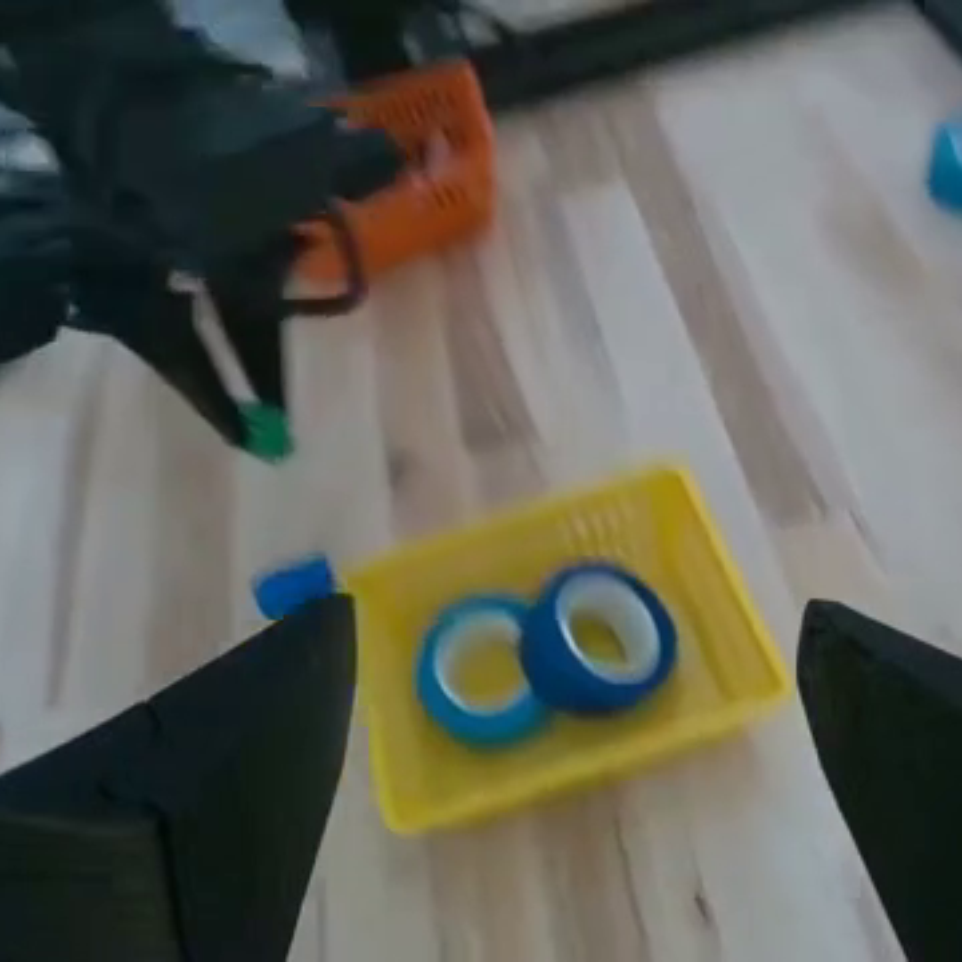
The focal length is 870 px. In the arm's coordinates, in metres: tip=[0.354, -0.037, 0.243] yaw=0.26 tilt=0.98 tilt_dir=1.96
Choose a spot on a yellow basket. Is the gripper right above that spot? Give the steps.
Yellow basket: at (631, 522)
Where the gripper would land: (666, 932)
Gap right in the picture ~ 0.003 m
Gap up in the picture ~ 0.156 m
Picture right, in the arm's axes = (cos(yaw), sin(yaw)) = (cos(0.26), sin(0.26)) = (0.966, 0.257)
Picture up, in the arm's axes = (-sin(yaw), cos(yaw)) = (-0.257, 0.966)
Move = gap right * picture right + gap up * picture up = 0.003 * (0.966, 0.257) + 0.156 * (-0.257, 0.966) = (-0.037, 0.151) m
New position = tip + move = (0.354, -0.037) + (-0.037, 0.151) = (0.317, 0.114) m
Length of the move = sqrt((-0.037)**2 + 0.151**2) = 0.155 m
Lined up (within 0.02 m)? 0.155 >= 0.02, so no
